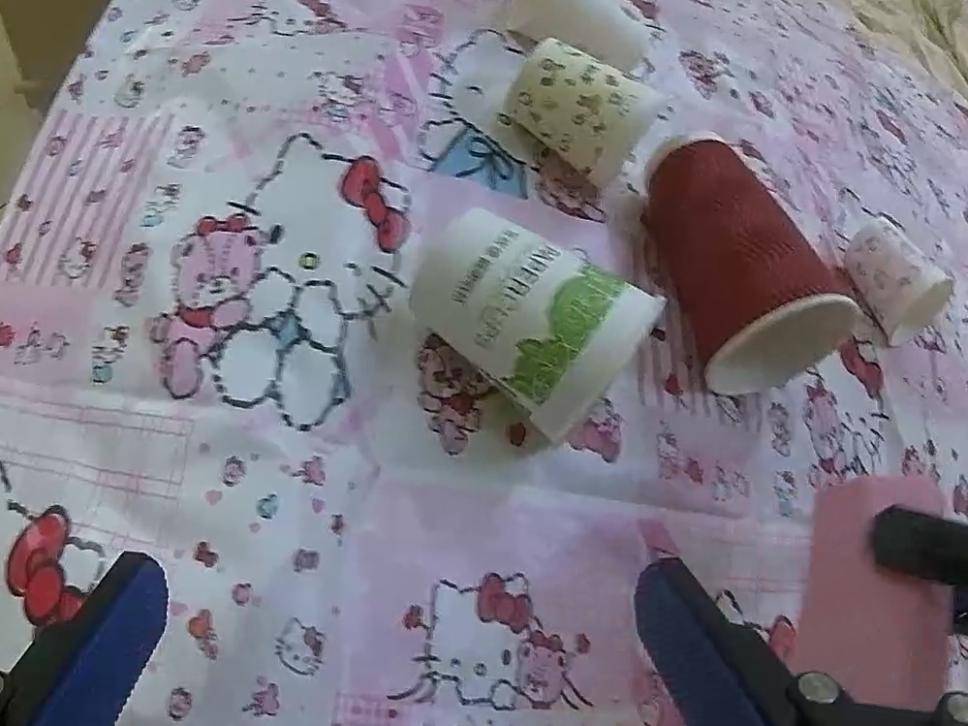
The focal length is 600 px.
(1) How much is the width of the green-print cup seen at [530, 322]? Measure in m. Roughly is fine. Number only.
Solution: 0.06
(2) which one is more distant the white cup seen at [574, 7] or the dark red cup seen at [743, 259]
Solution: white cup
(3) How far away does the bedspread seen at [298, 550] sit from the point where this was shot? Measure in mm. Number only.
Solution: 196
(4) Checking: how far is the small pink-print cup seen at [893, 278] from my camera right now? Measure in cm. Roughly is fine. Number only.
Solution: 29
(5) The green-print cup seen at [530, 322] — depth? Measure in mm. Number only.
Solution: 201
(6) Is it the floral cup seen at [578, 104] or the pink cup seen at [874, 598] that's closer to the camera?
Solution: pink cup
